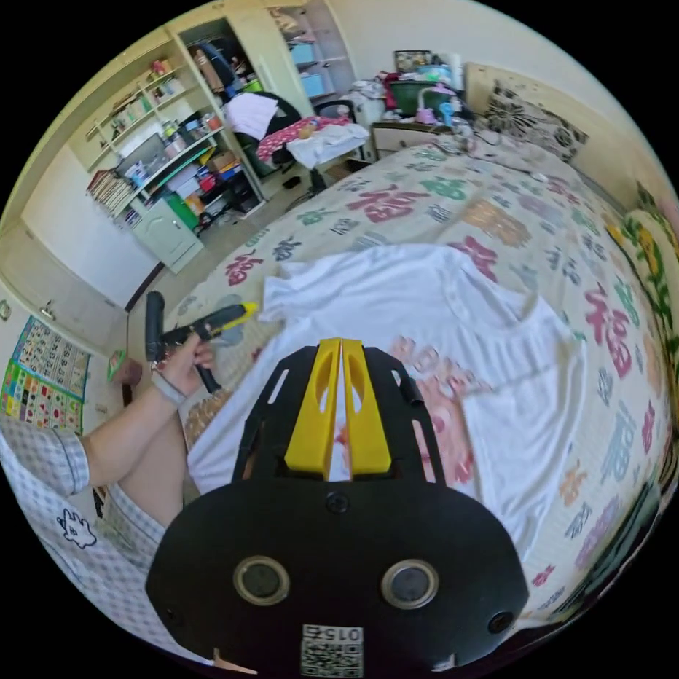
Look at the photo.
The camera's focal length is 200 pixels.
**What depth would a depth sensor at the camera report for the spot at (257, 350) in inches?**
15.3

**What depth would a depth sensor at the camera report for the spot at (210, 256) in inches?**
60.5

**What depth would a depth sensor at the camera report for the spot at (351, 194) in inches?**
22.9

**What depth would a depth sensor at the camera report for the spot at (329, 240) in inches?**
18.8

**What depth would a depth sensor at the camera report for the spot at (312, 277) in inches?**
17.1

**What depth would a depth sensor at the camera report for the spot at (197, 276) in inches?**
57.7

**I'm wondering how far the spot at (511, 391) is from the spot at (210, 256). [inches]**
82.4

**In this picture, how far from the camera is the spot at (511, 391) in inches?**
9.5

